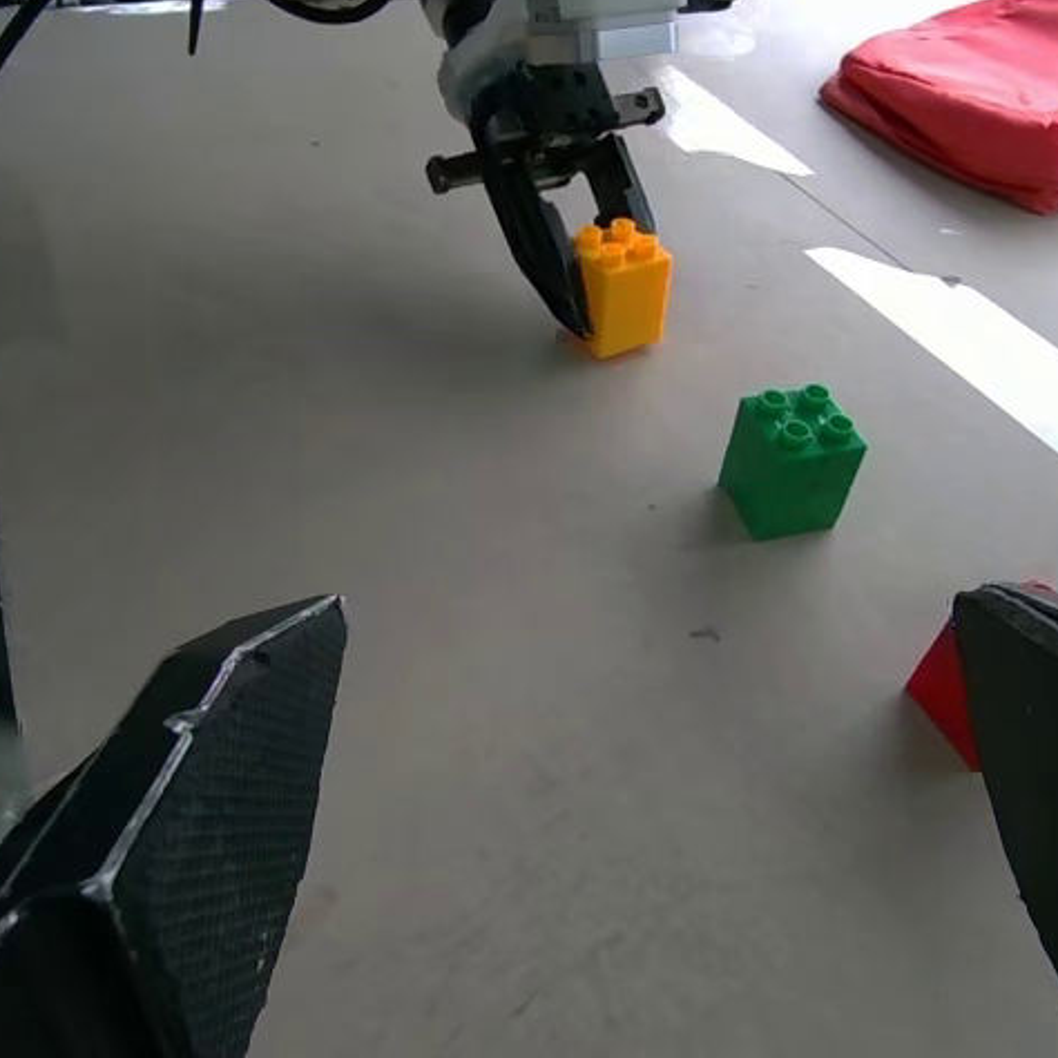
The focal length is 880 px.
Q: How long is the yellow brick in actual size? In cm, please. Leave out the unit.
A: 5.0
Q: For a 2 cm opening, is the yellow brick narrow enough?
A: no
